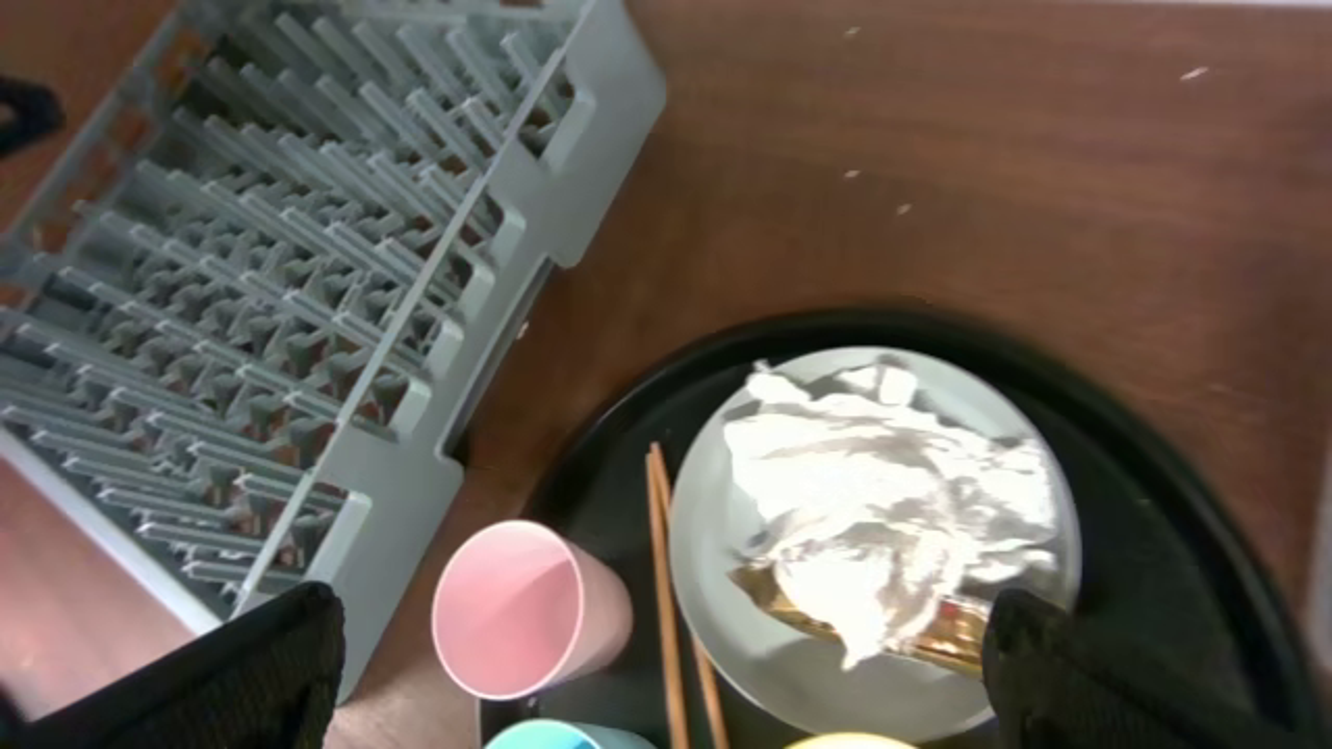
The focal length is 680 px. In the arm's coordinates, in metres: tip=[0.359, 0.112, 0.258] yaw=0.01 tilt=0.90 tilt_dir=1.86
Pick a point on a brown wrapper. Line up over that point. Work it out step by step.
Brown wrapper: pixel (950, 641)
Going straight down, the gripper lands at: (841, 662)
Offset right in the image ≈ 0.047 m
Offset up in the image ≈ 0.007 m
Image right, in the arm's axes = (cos(yaw), sin(yaw)) = (cos(0.01), sin(0.01)) = (1.000, 0.010)
Image up, in the arm's axes = (-sin(yaw), cos(yaw)) = (-0.010, 1.000)
Move = offset right × image right + offset up × image up = 0.047 × (1.000, 0.010) + 0.007 × (-0.010, 1.000) = (0.047, 0.007) m
Goal = tip + move = (0.359, 0.112) + (0.047, 0.007) = (0.406, 0.119) m
Distance to move = √(0.047² + 0.007²) = 0.048 m
Already lined up (within 0.02 m)? 0.048 ≥ 0.02, so no
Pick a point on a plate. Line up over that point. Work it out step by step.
Plate: pixel (895, 698)
Going straight down, the gripper lands at: (841, 662)
Offset right in the image ≈ 0.022 m
Offset up in the image ≈ -0.015 m
Image right, in the arm's axes = (cos(yaw), sin(yaw)) = (cos(0.01), sin(0.01)) = (1.000, 0.010)
Image up, in the arm's axes = (-sin(yaw), cos(yaw)) = (-0.010, 1.000)
Move = offset right × image right + offset up × image up = 0.022 × (1.000, 0.010) + (-0.015) × (-0.010, 1.000) = (0.022, -0.015) m
Goal = tip + move = (0.359, 0.112) + (0.022, -0.015) = (0.381, 0.097) m
Distance to move = √(0.022² + (-0.015)²) = 0.027 m
Already lined up (within 0.02 m)? 0.027 ≥ 0.02, so no
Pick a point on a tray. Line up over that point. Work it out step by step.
Tray: pixel (1176, 589)
Going straight down, the gripper lands at: (841, 662)
Offset right in the image ≈ 0.141 m
Offset up in the image ≈ 0.028 m
Image right, in the arm's axes = (cos(yaw), sin(yaw)) = (cos(0.01), sin(0.01)) = (1.000, 0.010)
Image up, in the arm's axes = (-sin(yaw), cos(yaw)) = (-0.010, 1.000)
Move = offset right × image right + offset up × image up = 0.141 × (1.000, 0.010) + 0.028 × (-0.010, 1.000) = (0.141, 0.029) m
Goal = tip + move = (0.359, 0.112) + (0.141, 0.029) = (0.500, 0.141) m
Distance to move = √(0.141² + 0.029²) = 0.144 m
Already lined up (within 0.02 m)? 0.144 ≥ 0.02, so no
